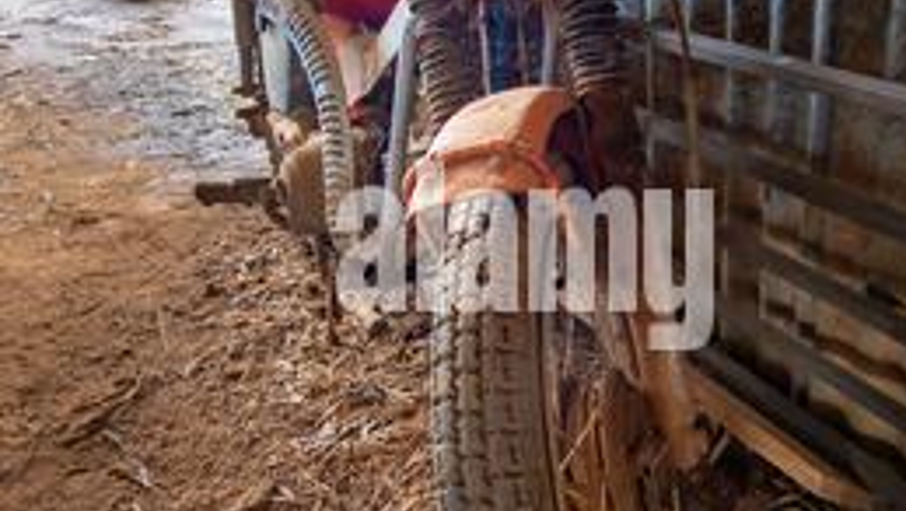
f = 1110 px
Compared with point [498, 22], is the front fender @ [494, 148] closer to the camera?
Yes
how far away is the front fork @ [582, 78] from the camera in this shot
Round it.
92 cm
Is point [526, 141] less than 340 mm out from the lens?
No
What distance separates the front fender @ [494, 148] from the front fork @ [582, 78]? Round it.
16 cm
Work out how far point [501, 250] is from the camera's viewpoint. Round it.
76 cm
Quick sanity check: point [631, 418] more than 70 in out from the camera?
No
